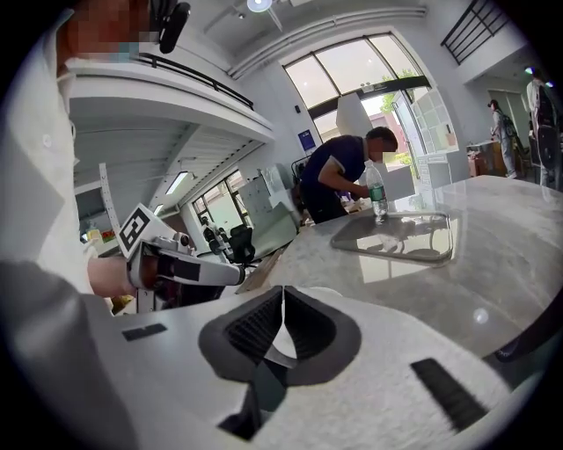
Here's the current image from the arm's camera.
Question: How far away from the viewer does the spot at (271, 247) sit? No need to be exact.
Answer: 10 ft.

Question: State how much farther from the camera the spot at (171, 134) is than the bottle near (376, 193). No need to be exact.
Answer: 4 ft.

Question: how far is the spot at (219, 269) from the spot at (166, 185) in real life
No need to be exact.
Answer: 15 ft.

